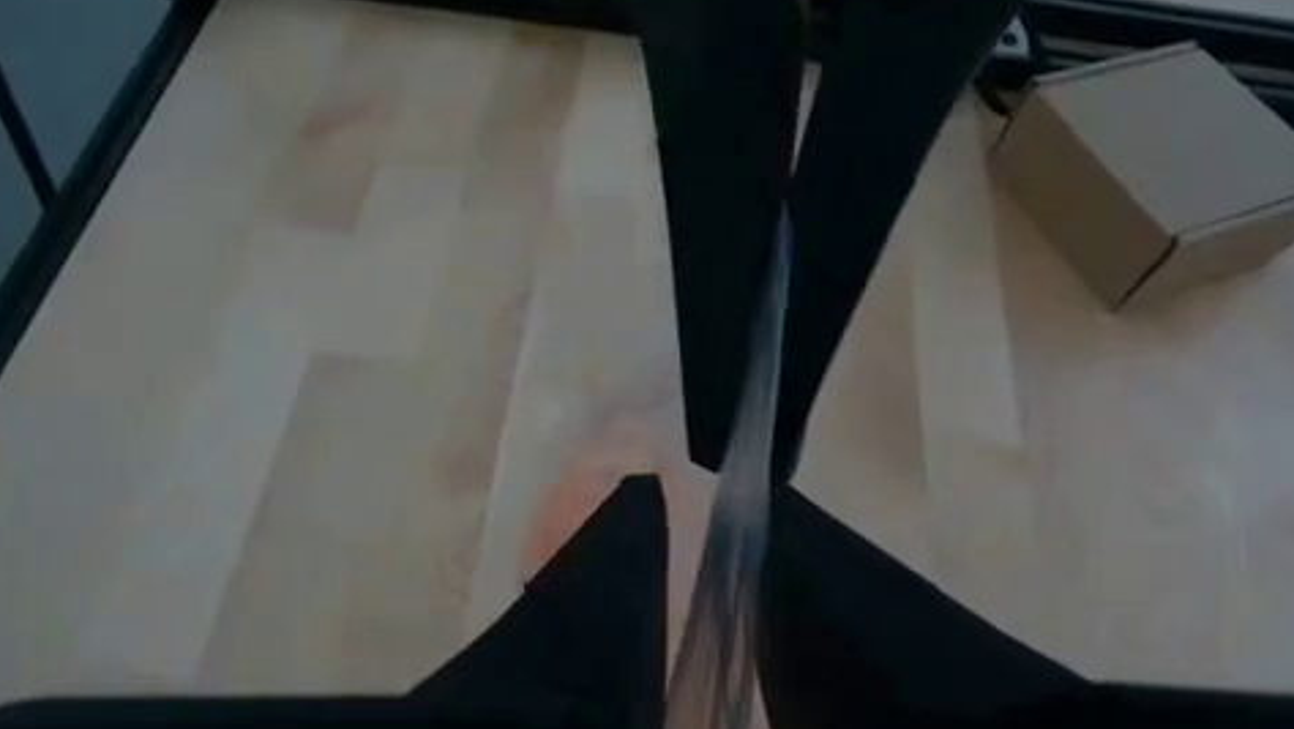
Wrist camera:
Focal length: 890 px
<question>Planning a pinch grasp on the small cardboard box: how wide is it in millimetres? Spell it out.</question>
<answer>One hundred nineteen millimetres.</answer>
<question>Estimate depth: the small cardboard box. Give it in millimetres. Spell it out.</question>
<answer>Three hundred eighty-nine millimetres.</answer>
